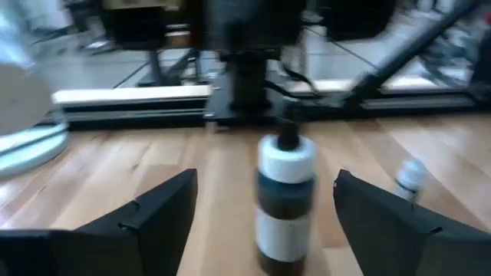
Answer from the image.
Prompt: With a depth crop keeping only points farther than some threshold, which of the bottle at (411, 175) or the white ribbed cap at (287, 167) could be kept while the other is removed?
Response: the bottle

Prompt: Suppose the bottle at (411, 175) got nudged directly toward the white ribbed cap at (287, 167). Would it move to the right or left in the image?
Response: left

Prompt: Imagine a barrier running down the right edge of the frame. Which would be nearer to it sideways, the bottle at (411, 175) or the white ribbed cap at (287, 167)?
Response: the bottle

